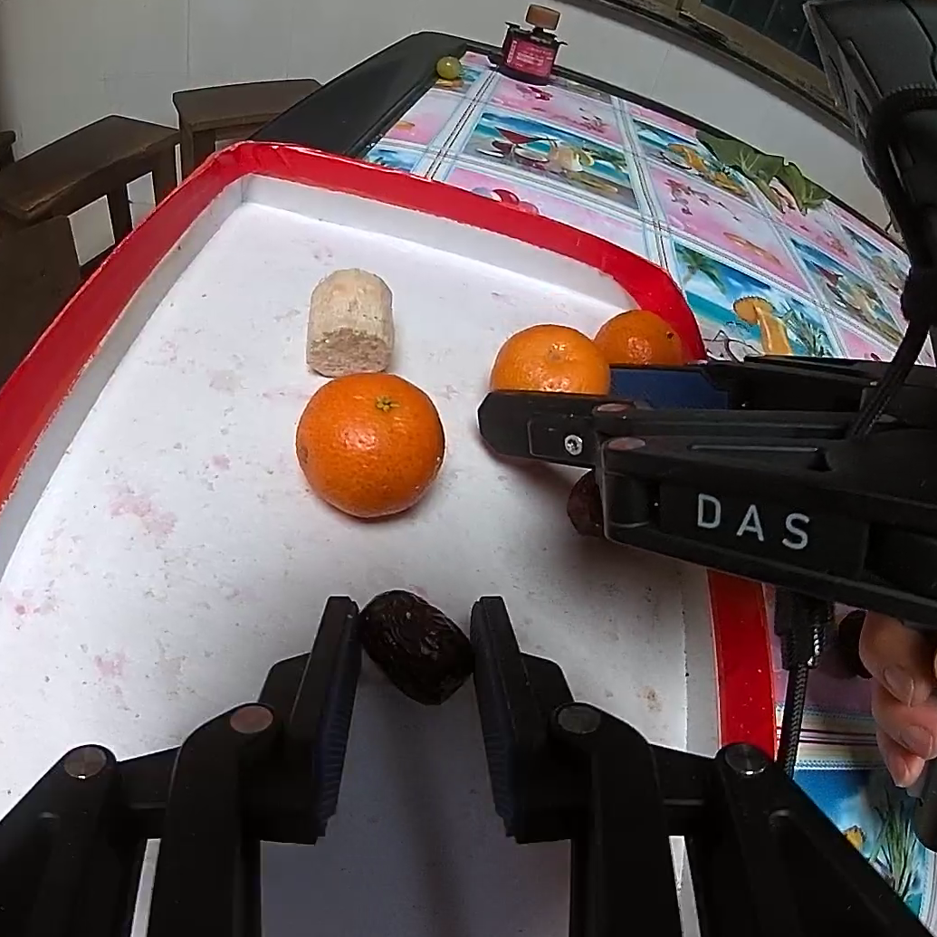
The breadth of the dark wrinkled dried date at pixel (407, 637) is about 1.8 cm.
